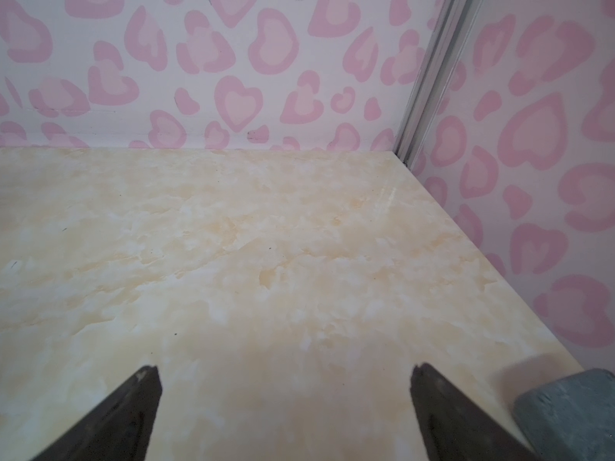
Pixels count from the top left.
[request] To line the hand up with the grey block located at column 589, row 412, how far left or right, and how far up or down? [millimeters] No need to be exact.
[reply] right 177 mm; down 66 mm
[request] Distance the end effector must still advance to draw level with the grey block located at column 589, row 412? [millimeters] No need to be exact.
[reply] approx. 30 mm
